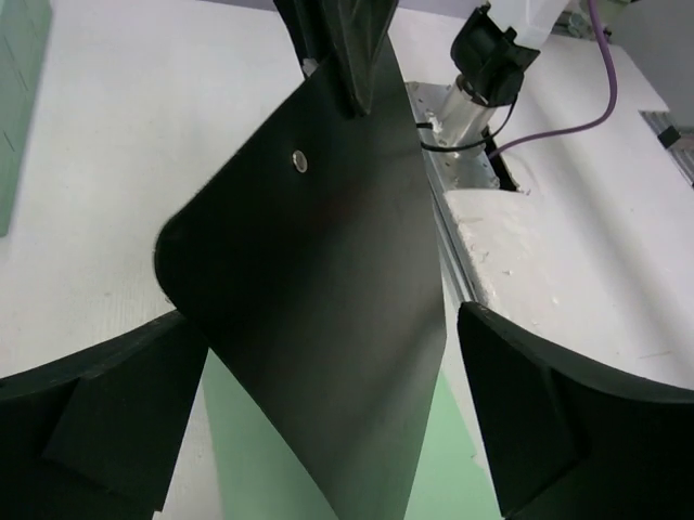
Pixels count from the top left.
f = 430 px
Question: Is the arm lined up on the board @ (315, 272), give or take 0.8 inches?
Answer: yes

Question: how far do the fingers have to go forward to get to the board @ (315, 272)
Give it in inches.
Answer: 0.5

